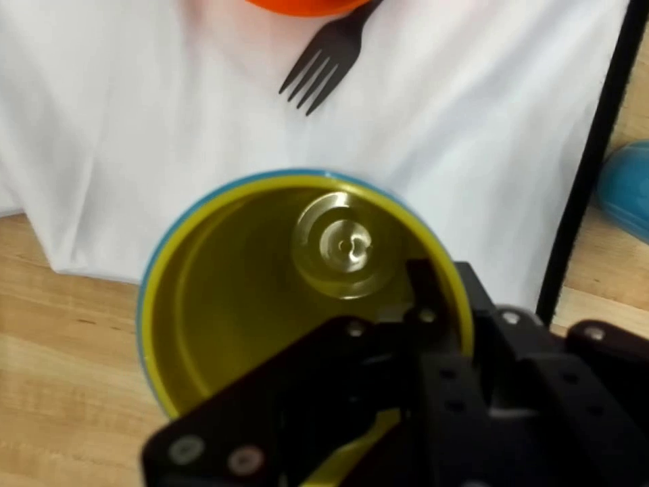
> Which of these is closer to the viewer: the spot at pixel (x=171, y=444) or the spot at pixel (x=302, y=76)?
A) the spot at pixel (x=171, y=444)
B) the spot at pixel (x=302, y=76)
A) the spot at pixel (x=171, y=444)
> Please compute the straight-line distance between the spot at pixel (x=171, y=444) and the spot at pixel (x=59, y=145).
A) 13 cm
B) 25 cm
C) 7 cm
B) 25 cm
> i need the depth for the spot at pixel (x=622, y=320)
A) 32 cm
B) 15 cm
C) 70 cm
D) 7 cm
A) 32 cm
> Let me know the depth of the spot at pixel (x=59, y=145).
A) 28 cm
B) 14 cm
A) 28 cm
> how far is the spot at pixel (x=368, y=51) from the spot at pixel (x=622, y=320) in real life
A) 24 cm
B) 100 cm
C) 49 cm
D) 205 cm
A) 24 cm
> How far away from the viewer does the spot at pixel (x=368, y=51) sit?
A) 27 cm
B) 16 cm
A) 27 cm
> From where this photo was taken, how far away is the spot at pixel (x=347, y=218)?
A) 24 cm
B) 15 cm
A) 24 cm
